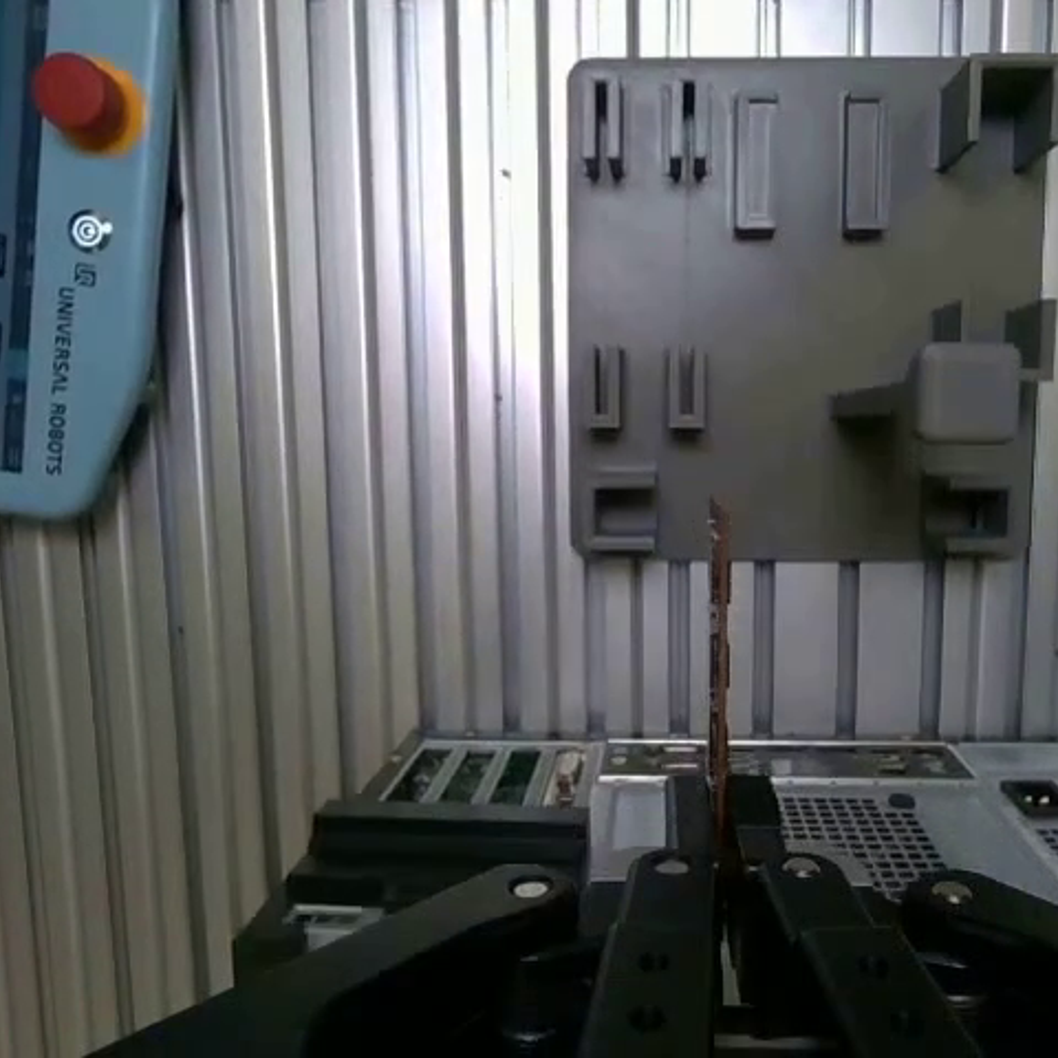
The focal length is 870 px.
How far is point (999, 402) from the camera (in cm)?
24.9
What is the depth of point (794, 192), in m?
0.37
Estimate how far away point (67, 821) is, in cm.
42.0
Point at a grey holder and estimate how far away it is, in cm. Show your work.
Position in the image: (812, 325)
Edge pixels: (816, 60), (816, 558)
Span in pixels = 558 - 60 = 498 px
Physical span ≈ 21.4 cm
Distance from the camera = focal length × physical span / span in pixels = 870 × 21.4 / 498 = 37.4 cm
